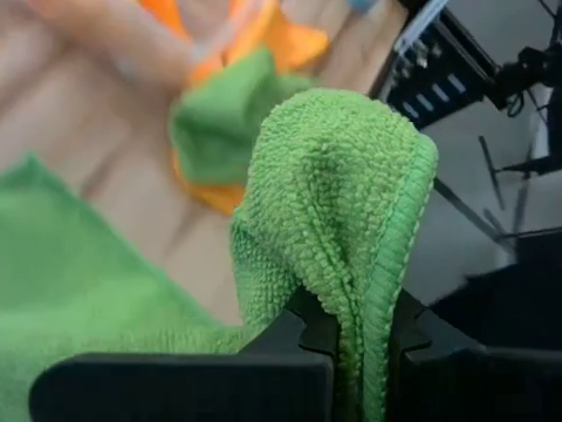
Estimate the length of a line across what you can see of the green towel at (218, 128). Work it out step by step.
Physical size ~ 15.9 cm
Opposite edges: (185, 178), (270, 53)
Apparent size = sqrt((270 - 185)**2 + (178 - 53)**2) = 151 px
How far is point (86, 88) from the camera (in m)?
0.40
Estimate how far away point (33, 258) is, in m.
0.35
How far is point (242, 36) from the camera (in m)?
0.42
